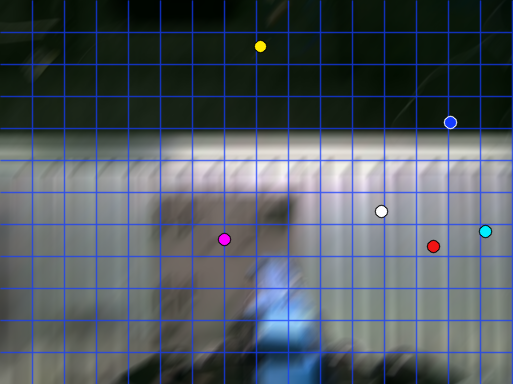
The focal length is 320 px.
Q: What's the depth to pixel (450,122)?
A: Maybe 51.3in.
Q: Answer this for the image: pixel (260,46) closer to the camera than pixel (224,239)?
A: No
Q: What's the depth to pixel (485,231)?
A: 18.5in from the camera.
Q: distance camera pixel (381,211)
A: That's 18.4in.
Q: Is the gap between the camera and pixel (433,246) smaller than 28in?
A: Yes
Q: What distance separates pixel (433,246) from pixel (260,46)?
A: Estimated: 42.8in.
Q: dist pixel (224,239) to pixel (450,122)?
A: I'd say 49.6in.
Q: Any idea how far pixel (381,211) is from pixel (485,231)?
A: Around 6.4in.
